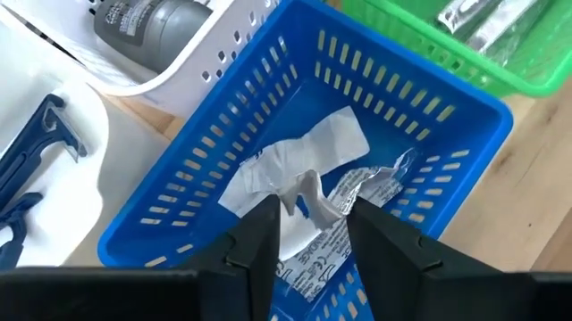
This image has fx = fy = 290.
Straight-line range from the fingertips to the blue slotted plastic basket at (316, 65): 9.6 centimetres.
